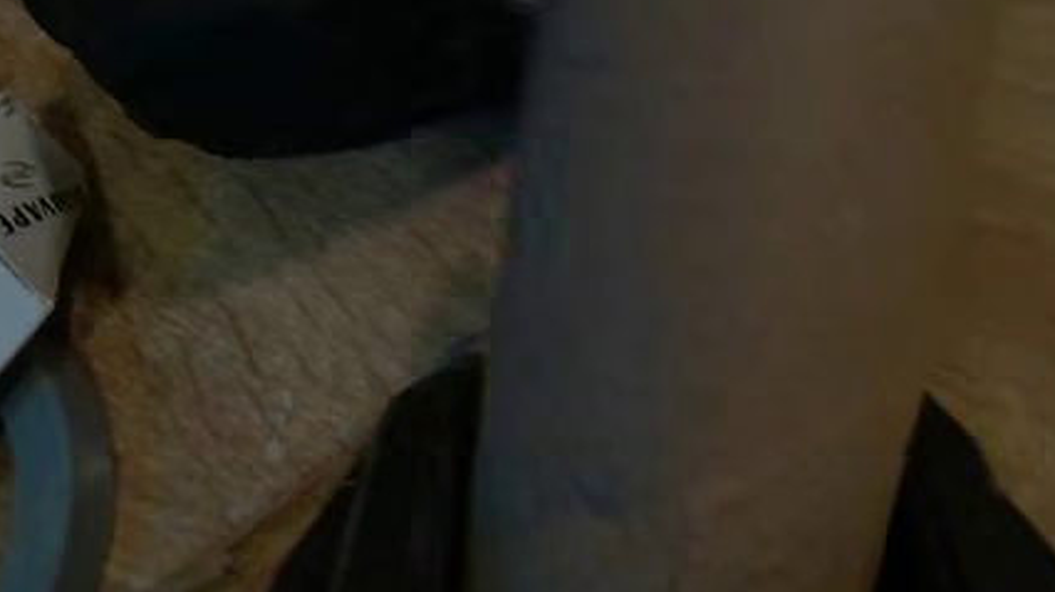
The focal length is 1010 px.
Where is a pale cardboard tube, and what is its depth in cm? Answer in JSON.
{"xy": [749, 127], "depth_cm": 7.0}
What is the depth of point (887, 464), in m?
0.075
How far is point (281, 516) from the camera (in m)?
0.120
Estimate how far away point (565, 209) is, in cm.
7.3
